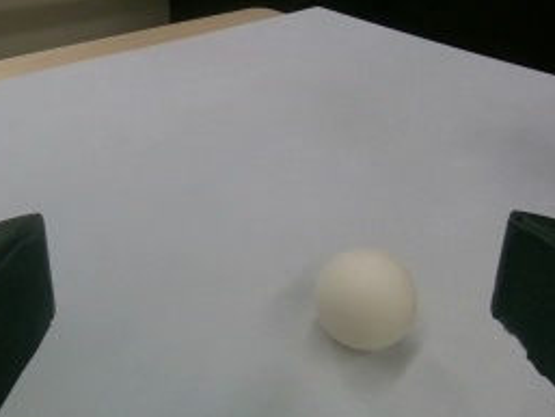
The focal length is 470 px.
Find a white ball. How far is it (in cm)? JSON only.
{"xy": [366, 297], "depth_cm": 17.5}
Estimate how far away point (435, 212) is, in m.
0.27
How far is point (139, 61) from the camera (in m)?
0.43
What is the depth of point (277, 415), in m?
0.17
